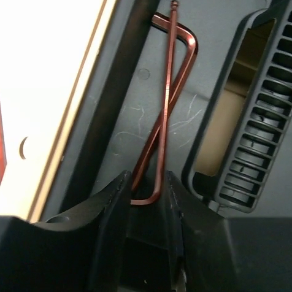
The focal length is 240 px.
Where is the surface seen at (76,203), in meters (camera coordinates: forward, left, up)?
(0.162, 0.046, -0.038)

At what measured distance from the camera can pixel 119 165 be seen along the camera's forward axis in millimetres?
182

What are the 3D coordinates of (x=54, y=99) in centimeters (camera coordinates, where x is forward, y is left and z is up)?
(13.2, 4.9, 2.5)

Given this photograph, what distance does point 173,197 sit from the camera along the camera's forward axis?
10.1 centimetres

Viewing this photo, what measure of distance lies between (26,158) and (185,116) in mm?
109

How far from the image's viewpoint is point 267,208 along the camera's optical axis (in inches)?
7.24

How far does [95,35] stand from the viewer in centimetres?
13.2

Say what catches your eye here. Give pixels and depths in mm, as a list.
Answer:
- hex key (167, 103): 173 mm

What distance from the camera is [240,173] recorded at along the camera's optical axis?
133 mm

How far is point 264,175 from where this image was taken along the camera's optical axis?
13.2cm

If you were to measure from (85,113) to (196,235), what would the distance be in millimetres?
108

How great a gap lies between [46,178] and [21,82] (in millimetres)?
217

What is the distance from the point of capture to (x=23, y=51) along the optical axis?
29.2 cm

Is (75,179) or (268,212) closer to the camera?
(75,179)

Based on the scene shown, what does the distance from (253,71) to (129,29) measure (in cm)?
8.4

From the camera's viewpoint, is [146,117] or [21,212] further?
[146,117]

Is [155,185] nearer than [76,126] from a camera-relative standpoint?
No

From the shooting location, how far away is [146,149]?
0.578ft
